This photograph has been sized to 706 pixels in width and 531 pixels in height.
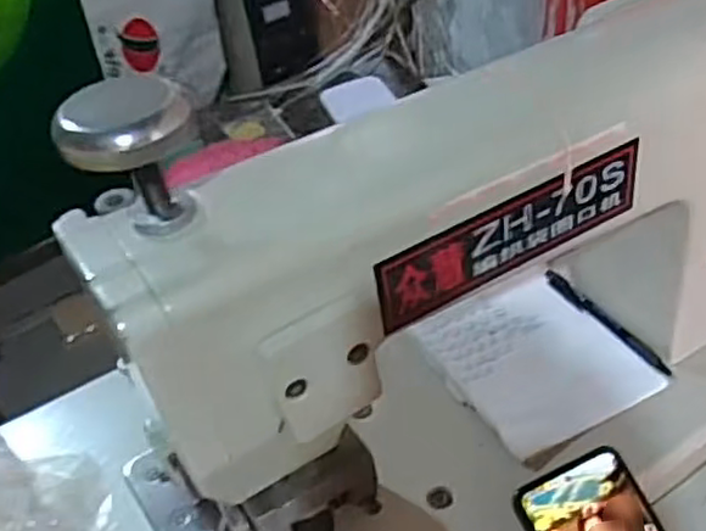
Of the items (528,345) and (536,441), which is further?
(528,345)

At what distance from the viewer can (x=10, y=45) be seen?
156.5 cm

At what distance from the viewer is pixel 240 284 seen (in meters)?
0.335

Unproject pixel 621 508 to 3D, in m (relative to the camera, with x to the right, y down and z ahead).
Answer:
(0.165, 0.149, 0.461)

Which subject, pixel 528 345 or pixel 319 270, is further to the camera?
pixel 528 345

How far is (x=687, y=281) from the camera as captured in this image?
0.513 m

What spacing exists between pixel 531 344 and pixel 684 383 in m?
0.115

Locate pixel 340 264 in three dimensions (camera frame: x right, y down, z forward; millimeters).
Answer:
(-5, 1, 352)

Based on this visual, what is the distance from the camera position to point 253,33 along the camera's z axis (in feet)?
5.887

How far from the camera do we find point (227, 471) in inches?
15.07

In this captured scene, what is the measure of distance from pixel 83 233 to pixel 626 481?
1.120ft

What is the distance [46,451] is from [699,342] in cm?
51.7

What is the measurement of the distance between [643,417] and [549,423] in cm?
6.6

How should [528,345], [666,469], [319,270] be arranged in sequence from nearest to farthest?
[319,270]
[666,469]
[528,345]

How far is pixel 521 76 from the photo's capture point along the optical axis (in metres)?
0.404

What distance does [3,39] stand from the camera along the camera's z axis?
155.3 cm

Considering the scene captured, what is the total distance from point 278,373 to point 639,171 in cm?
22.6

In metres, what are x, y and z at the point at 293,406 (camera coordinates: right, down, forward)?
(-0.027, 0.066, 0.367)

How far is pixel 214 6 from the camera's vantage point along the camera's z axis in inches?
69.02

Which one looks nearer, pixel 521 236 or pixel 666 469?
pixel 521 236

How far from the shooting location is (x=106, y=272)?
339 millimetres

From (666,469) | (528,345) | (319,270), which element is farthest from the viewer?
(528,345)

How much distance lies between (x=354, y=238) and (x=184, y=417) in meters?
0.107
